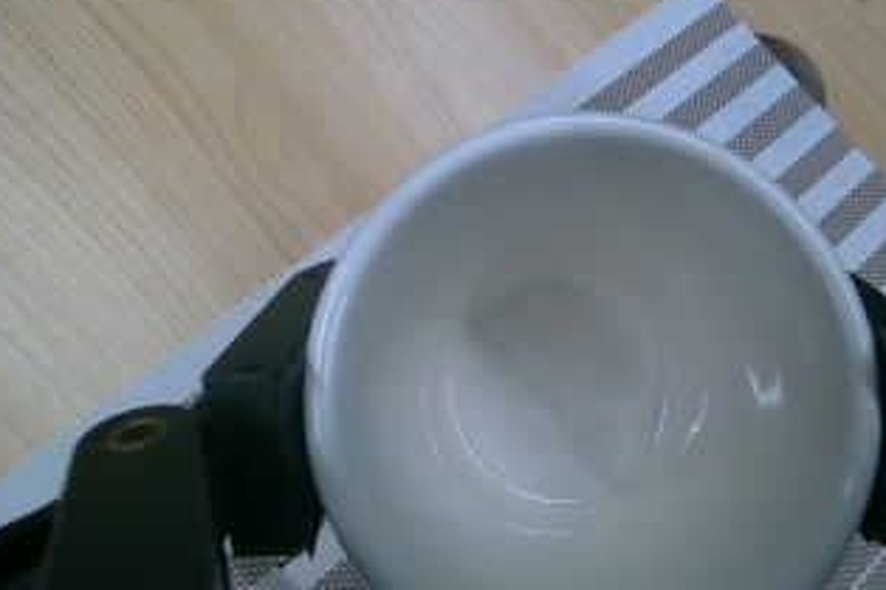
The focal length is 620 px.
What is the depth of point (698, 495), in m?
0.09
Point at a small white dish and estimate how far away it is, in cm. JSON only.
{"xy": [593, 396], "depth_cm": 9.4}
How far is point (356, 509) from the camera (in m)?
0.07
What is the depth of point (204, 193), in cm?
20.4
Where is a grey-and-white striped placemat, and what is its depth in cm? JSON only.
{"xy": [684, 71], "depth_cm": 24.1}
